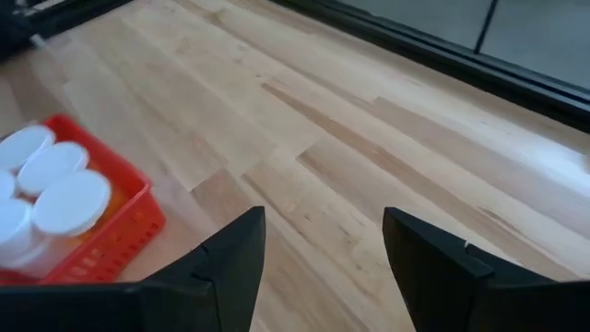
If the white cap at (62,160) were slid sideways to the nearer side edge of the photo, which edge would it reach, left or right?

left

To hold on to the basket at (122,234) for as long as possible while panning, which way should the camera go, right or left?

left

Imagine wiping the image blank with a sideways stroke beginning at the right border. Does the basket at (122,234) vanish ahead of the centre point?

no

